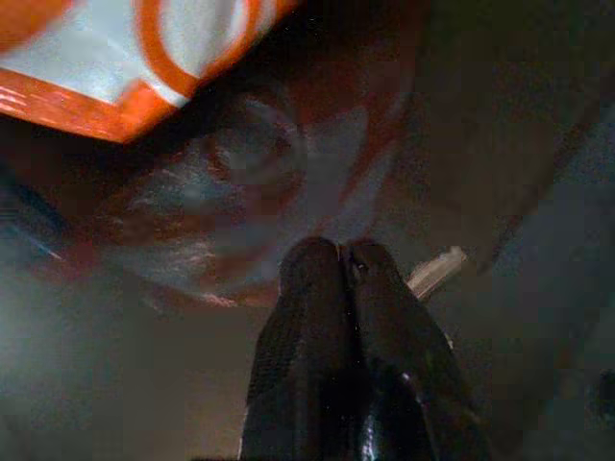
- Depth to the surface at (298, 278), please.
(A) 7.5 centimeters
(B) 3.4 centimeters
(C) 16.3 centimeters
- (A) 7.5 centimeters
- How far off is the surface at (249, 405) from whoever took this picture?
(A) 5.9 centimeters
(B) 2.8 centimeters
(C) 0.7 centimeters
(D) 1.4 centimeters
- (A) 5.9 centimeters
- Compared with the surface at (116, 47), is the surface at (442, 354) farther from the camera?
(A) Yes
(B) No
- (B) No
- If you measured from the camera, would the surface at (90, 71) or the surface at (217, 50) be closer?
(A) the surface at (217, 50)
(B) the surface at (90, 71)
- (B) the surface at (90, 71)
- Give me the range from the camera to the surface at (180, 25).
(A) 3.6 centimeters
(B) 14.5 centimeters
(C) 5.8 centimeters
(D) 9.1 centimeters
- (B) 14.5 centimeters
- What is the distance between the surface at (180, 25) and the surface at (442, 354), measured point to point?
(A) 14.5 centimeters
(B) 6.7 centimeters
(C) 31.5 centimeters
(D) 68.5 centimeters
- (A) 14.5 centimeters
